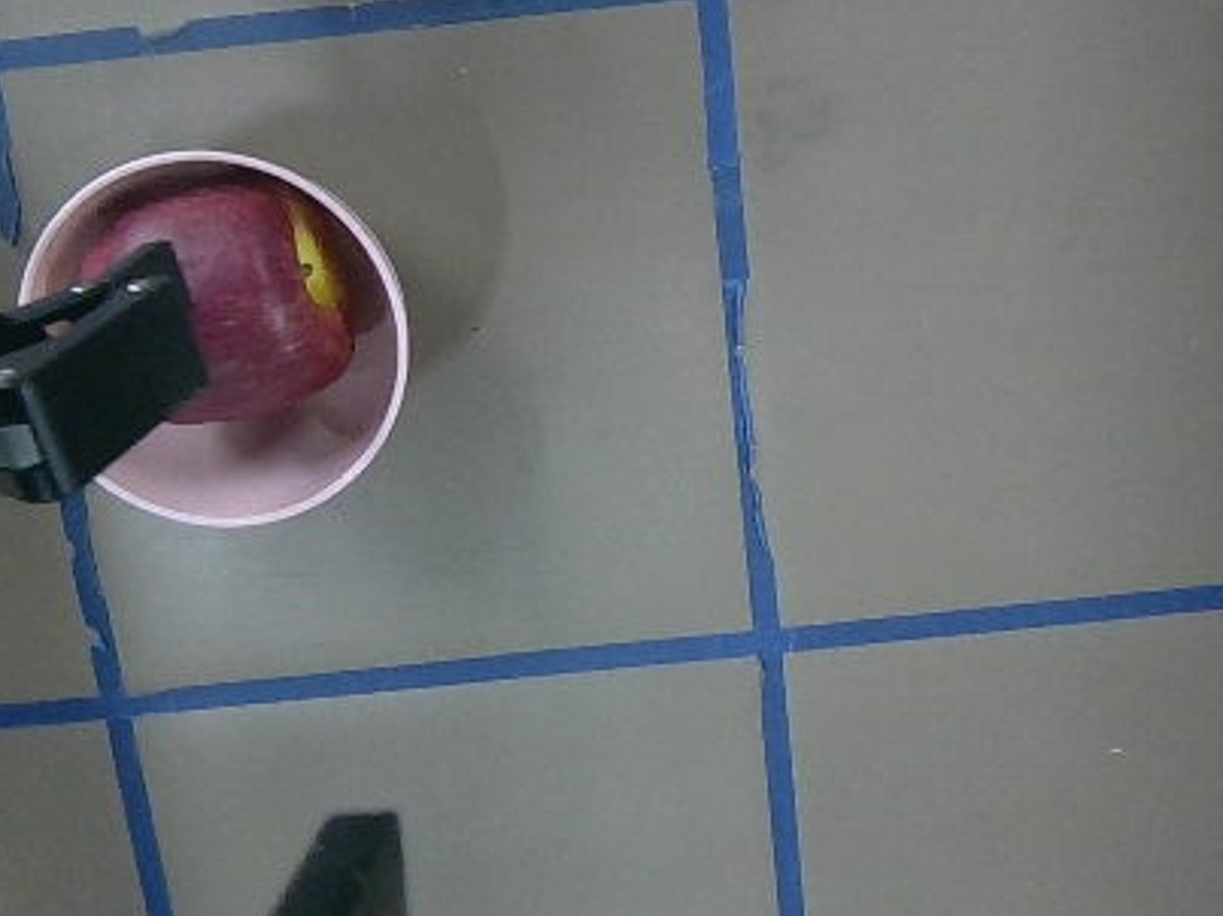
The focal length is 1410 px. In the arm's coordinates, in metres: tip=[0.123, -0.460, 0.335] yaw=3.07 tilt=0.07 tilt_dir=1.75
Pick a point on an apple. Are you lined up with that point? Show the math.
Apple: at (250, 238)
Going straight down, the gripper lands at: (744, 338)
Error right in the picture ≈ -0.150 m
Error up in the picture ≈ 0.045 m
Picture right, in the arm's axes = (cos(yaw), sin(yaw)) = (cos(3.07), sin(3.07)) = (-0.997, 0.072)
Picture up, in the arm's axes = (-sin(yaw), cos(yaw)) = (-0.072, -0.997)
Move = error right × picture right + error up × picture up = -0.150 × (-0.997, 0.072) + 0.045 × (-0.072, -0.997) = (0.146, -0.056) m
Target = tip + move = (0.123, -0.460) + (0.146, -0.056) = (0.269, -0.516) m
Length of the move = √(0.146² + (-0.056)²) = 0.156 m
Lined up (within 0.02 m)? 0.156 ≥ 0.02, so no
